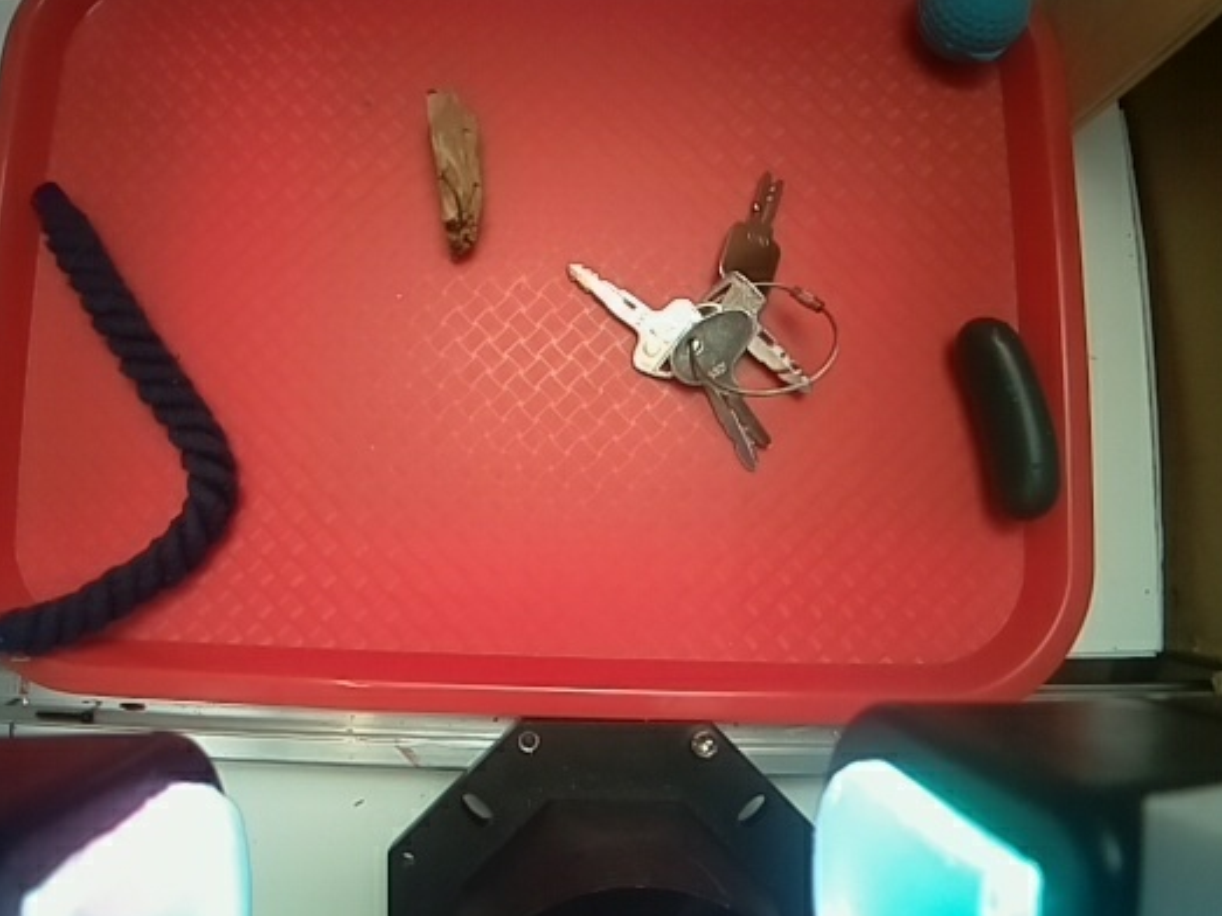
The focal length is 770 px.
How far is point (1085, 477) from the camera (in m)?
0.260
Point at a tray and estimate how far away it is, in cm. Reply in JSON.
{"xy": [377, 540], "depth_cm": 28.0}
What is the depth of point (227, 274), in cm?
28.9
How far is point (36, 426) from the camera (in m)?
0.289
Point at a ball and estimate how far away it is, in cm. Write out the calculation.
Pixel: (975, 1)
Edge pixels: (917, 5), (1031, 5)
Apparent size = 1031 − 917 = 114 px
True size ≈ 4.1 cm
Depth = focal length × true size / apparent size = 770 × 4.1 / 114 = 27.7 cm
